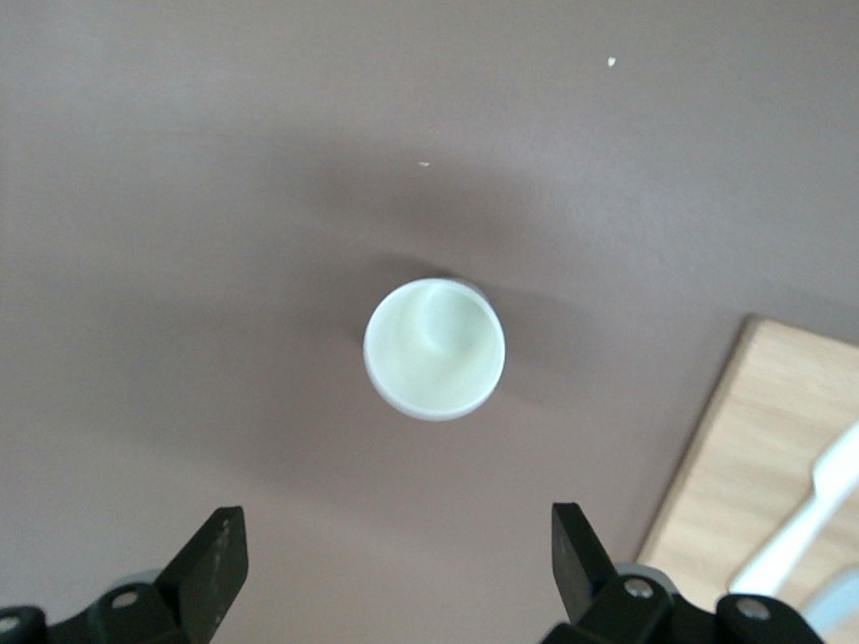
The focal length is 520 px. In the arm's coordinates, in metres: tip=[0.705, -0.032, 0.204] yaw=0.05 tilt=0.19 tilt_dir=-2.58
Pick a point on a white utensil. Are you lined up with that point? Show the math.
White utensil: at (804, 523)
Where the gripper would land: (461, 352)
Offset right in the image ~ 0.223 m
Offset up in the image ~ -0.107 m
Image right, in the arm's axes = (cos(yaw), sin(yaw)) = (cos(0.05), sin(0.05)) = (0.999, 0.050)
Image up, in the arm's axes = (-sin(yaw), cos(yaw)) = (-0.050, 0.999)
Move = offset right * image right + offset up * image up = 0.223 * (0.999, 0.050) + (-0.107) * (-0.050, 0.999) = (0.228, -0.096) m
Goal = tip + move = (0.705, -0.032) + (0.228, -0.096) = (0.933, -0.128) m
Distance to move = sqrt(0.228**2 + (-0.096)**2) = 0.247 m
Lined up (within 0.02 m)? 0.247 >= 0.02, so no
